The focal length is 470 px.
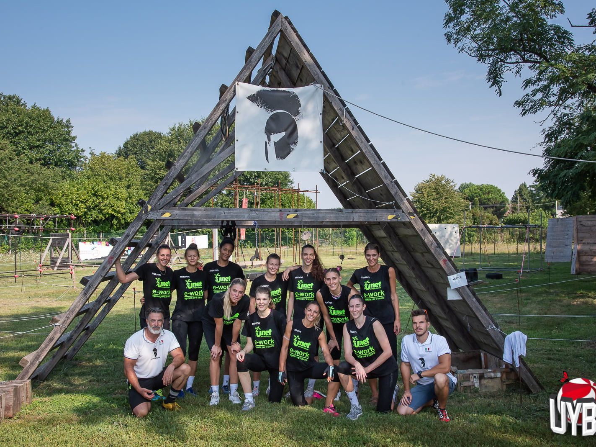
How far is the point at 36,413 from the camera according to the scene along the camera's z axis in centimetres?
490

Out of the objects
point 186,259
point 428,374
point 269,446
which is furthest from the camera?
point 186,259

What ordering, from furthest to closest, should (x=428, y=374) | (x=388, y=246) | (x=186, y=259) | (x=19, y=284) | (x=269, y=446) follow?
(x=19, y=284)
(x=388, y=246)
(x=186, y=259)
(x=428, y=374)
(x=269, y=446)

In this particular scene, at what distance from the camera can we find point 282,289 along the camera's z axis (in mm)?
5888

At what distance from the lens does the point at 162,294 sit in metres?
5.83

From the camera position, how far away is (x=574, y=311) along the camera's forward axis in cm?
1065

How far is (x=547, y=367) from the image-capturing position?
6375 millimetres

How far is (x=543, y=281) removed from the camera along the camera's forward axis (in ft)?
54.0

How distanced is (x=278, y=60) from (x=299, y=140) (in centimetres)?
150

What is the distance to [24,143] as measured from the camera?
42060 mm

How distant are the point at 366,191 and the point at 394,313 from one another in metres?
1.94

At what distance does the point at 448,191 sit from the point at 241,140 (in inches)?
1307

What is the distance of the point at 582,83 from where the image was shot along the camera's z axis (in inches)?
451

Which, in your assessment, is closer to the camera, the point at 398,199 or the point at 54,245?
the point at 398,199

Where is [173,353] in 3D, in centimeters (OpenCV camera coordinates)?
(-137, 143, 514)

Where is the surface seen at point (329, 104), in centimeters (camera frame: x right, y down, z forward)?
(39, -148, 584)

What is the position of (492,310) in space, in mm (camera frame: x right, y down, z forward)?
(4656, 2090, 11349)

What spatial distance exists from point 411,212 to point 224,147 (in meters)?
2.77

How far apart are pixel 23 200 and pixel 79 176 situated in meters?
10.6

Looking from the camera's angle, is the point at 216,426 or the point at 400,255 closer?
the point at 216,426

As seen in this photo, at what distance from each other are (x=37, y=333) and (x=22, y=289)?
837cm

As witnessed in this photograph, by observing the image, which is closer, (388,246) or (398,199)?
(398,199)

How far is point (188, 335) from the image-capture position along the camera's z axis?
5976 mm
